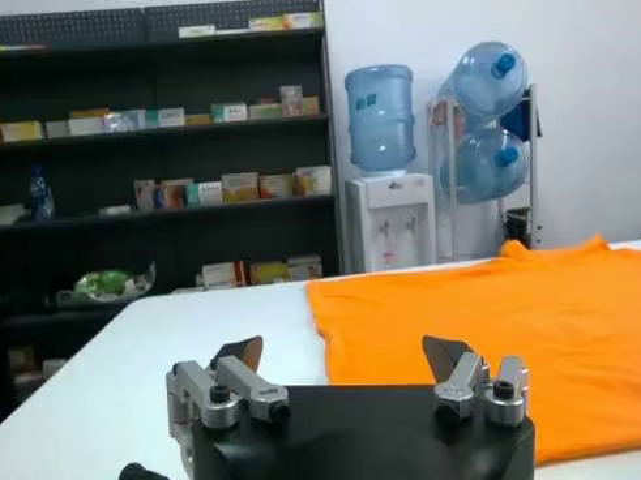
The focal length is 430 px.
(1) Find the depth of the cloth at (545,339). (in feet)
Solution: About 1.4 feet.
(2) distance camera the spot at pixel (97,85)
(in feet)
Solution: About 5.9 feet.
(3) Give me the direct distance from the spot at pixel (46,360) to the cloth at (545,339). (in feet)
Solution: About 6.8 feet.
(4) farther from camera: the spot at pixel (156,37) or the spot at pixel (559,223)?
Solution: The spot at pixel (559,223).
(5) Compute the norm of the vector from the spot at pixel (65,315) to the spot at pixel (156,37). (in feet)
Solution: About 3.8 feet.
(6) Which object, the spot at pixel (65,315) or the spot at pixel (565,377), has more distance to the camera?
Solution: The spot at pixel (65,315).
